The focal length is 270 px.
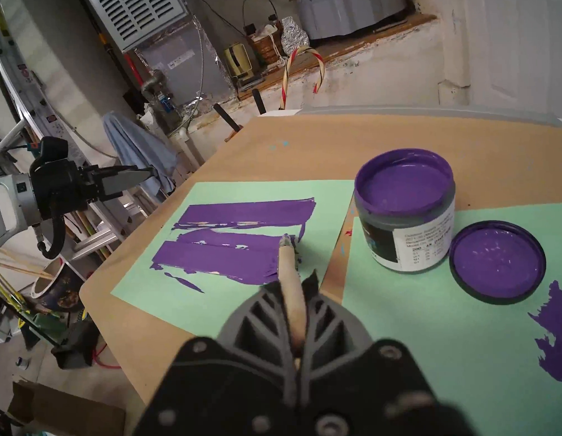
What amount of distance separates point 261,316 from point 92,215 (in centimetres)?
164.6

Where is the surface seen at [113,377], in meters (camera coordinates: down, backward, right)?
(0.787, -1.212, -0.838)

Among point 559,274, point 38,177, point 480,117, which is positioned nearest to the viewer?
point 559,274

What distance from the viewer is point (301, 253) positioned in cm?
27.4

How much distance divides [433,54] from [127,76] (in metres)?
1.772

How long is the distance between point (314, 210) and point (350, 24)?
1388 millimetres

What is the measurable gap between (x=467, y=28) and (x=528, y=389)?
1.577 meters

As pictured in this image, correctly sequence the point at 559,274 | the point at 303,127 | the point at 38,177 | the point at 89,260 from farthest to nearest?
the point at 89,260 → the point at 303,127 → the point at 38,177 → the point at 559,274

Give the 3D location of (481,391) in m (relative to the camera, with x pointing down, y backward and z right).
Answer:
(0.109, -0.140, 0.125)

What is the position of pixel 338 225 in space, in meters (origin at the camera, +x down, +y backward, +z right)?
(0.008, -0.281, 0.060)

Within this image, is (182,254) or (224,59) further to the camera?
(224,59)

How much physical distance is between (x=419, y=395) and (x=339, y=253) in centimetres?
20.3

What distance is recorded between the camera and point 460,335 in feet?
0.554

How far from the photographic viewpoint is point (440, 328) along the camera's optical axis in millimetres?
178

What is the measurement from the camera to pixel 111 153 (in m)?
1.375

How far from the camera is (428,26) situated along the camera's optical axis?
1213mm

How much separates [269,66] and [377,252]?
156.9cm

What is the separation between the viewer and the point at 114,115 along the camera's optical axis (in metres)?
1.034

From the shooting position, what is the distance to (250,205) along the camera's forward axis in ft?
1.193

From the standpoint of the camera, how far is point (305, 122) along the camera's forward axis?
0.471 m

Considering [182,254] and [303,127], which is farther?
[303,127]

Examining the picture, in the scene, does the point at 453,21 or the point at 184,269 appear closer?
the point at 184,269

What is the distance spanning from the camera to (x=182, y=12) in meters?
1.072
